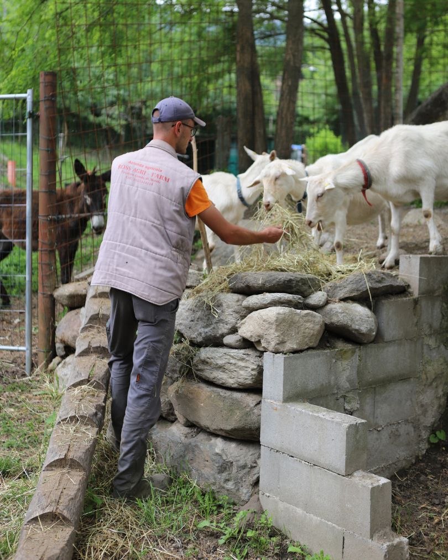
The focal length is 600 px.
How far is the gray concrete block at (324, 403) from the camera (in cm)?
402.0
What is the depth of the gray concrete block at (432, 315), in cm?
478.5
